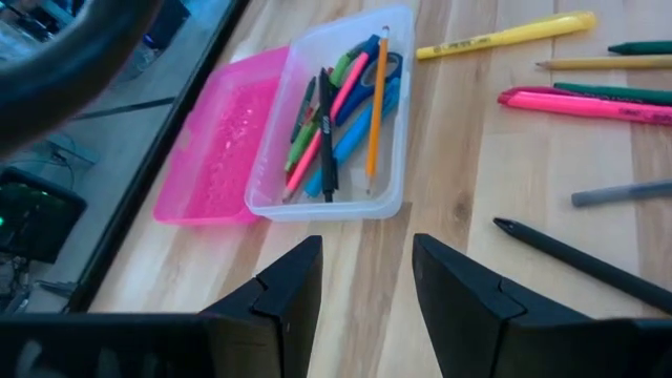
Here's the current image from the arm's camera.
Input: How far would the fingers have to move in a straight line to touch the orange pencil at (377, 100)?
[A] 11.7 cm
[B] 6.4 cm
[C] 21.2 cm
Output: C
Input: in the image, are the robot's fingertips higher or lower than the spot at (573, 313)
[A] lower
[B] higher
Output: B
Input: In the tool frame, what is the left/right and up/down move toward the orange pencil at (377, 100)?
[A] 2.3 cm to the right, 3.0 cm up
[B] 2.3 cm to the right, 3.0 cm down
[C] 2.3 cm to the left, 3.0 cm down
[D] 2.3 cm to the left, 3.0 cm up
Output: A
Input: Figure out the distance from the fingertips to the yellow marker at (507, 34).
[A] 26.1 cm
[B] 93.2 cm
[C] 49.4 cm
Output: A
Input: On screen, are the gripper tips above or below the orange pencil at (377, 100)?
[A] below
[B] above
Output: A
